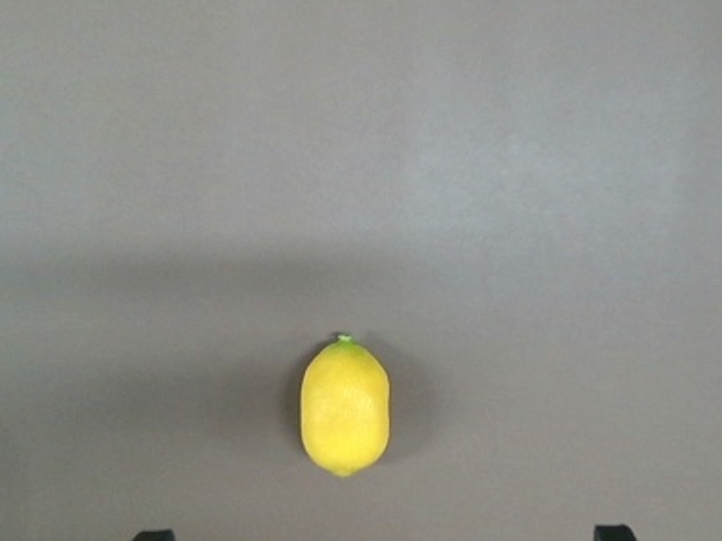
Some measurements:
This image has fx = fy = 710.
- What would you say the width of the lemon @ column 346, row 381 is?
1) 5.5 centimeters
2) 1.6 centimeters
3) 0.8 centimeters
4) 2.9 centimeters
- 1
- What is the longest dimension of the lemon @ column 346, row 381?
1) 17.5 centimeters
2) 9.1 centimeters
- 2
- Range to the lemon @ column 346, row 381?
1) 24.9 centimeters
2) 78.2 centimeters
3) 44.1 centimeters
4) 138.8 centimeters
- 3
